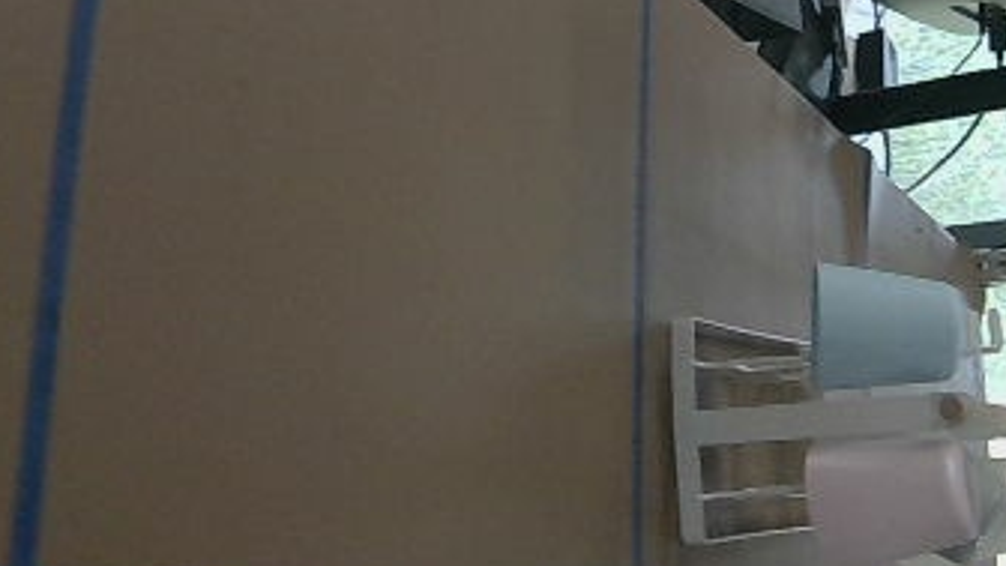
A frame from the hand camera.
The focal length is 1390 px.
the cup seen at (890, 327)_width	8.9 cm.
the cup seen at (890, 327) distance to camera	79.6 cm.
